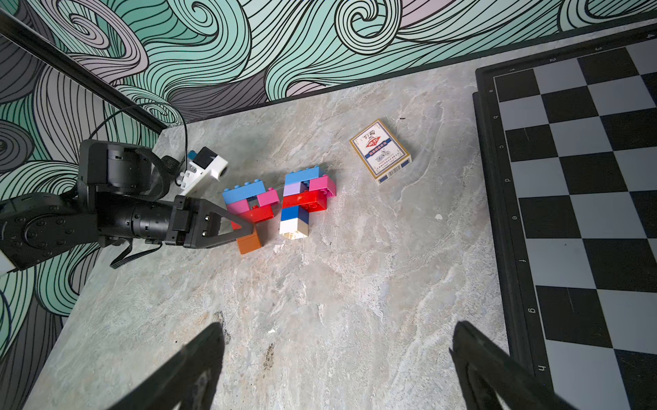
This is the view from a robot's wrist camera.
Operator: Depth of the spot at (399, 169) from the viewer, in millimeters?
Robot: 335 mm
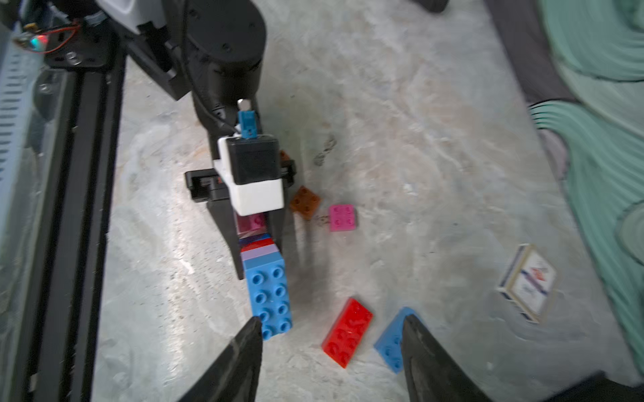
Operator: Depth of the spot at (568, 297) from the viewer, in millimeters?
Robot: 324 mm
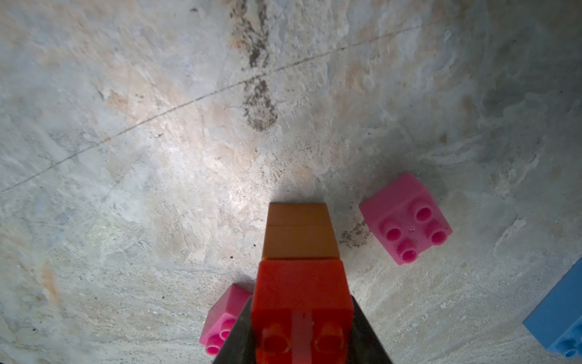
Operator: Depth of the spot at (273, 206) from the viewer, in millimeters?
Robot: 122 mm
